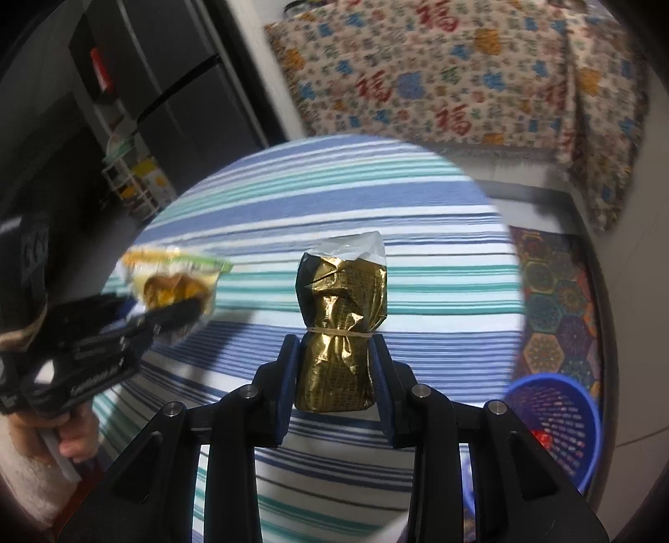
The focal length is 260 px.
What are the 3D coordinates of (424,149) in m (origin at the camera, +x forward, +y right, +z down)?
(0.338, 0.140, -0.189)

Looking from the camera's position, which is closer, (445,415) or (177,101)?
(445,415)

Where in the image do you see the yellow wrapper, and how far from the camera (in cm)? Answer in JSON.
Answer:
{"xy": [175, 284], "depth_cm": 15.1}

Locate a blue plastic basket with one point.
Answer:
(556, 422)

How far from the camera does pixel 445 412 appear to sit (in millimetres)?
63

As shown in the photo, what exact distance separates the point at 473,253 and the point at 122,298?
11.64 inches

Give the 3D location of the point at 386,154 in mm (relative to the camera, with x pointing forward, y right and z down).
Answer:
(352, 82, -181)

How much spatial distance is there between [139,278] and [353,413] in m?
0.167

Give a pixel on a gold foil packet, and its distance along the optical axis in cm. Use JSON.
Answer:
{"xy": [340, 318], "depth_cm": 11.5}

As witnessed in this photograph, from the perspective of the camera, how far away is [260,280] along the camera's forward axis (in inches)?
9.76

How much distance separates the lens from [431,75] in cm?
53.8

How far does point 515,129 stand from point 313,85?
67.0 cm

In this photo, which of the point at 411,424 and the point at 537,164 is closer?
the point at 411,424

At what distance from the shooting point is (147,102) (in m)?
0.817

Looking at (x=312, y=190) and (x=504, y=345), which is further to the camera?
(x=312, y=190)

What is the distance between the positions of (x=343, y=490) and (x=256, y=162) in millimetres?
531

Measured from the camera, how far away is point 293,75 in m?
0.671

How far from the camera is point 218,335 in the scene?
0.710 feet

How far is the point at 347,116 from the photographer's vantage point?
0.755 metres

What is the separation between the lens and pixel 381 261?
128 millimetres

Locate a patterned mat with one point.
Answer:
(556, 301)
